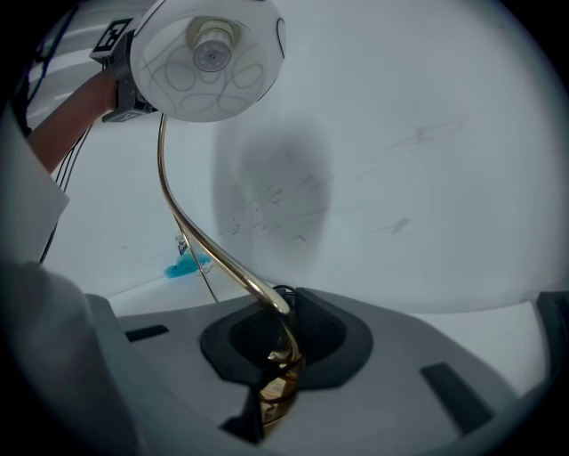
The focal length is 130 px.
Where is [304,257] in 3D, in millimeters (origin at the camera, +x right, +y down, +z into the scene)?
(28, 50, 206)

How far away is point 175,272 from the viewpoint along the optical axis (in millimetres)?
442

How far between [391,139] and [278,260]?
244 millimetres

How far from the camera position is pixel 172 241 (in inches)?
19.48

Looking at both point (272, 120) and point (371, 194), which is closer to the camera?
point (371, 194)

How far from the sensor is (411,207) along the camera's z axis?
102mm

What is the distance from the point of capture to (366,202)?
132 millimetres

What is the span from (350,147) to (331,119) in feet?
0.141

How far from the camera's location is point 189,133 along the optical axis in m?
0.455

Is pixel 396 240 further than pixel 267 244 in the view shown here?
No

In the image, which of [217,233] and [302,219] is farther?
[217,233]

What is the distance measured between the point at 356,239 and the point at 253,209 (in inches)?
7.73

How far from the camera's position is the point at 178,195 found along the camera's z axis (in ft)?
1.735

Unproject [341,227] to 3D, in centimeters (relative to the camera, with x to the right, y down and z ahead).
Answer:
(6.7, 0.2, 15.7)

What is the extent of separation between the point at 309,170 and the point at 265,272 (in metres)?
0.230

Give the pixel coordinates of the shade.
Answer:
[205,58]

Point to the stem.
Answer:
(209, 240)

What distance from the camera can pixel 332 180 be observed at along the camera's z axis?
15.1cm

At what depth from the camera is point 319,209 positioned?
0.171 m
